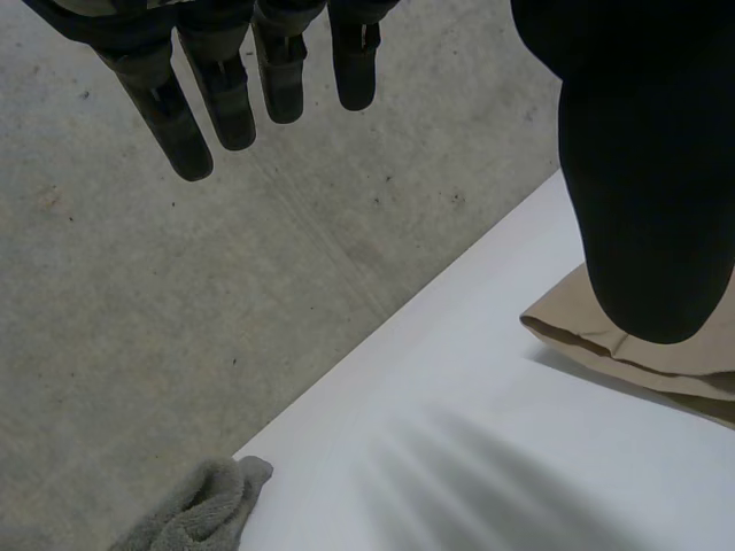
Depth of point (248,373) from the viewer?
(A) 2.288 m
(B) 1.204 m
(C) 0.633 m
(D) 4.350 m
(C) 0.633 m
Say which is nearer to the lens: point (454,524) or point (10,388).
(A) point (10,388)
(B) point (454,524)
(B) point (454,524)
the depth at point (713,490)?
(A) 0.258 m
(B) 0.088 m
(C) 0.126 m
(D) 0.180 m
(D) 0.180 m
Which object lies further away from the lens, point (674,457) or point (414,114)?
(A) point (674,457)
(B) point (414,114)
(B) point (414,114)
